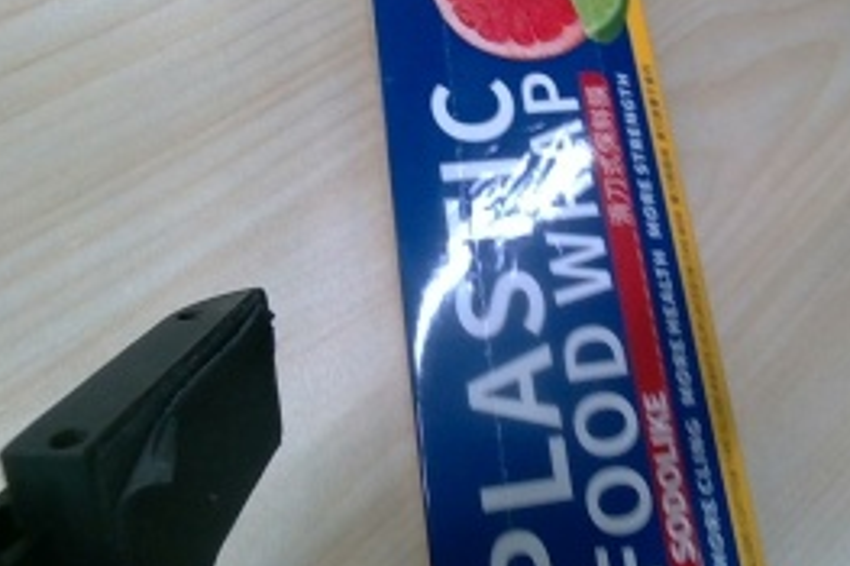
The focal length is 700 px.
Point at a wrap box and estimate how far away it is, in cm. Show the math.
Pixel: (560, 373)
Endpoints: (401, 292), (697, 262)
Size in pixels = sqrt((697 - 401)^2 + (292 - 262)^2) = 298 px
Actual size ≈ 5.1 cm
Depth = focal length * actual size / size in pixels = 700 * 5.1 / 298 = 12.0 cm
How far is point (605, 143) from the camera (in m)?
0.124
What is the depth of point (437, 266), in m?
0.113
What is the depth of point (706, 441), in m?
0.113
